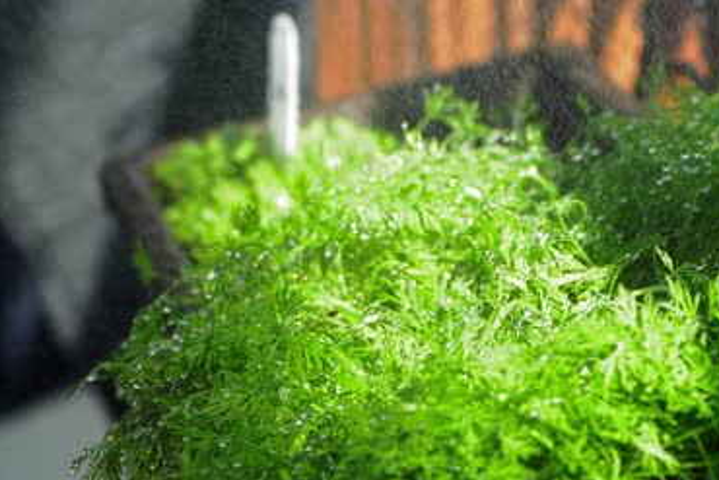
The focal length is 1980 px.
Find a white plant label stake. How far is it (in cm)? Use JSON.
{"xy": [284, 84], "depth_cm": 120.5}
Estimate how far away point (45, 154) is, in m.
1.402
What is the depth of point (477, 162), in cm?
99.2
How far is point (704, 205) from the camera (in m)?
0.937
